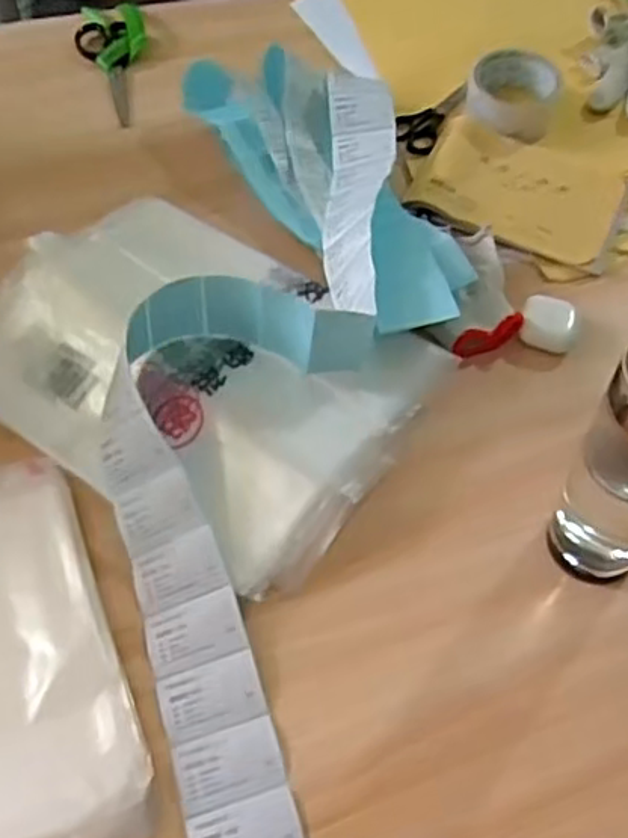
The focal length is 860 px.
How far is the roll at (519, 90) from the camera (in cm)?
84.3
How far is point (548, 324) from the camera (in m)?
0.691
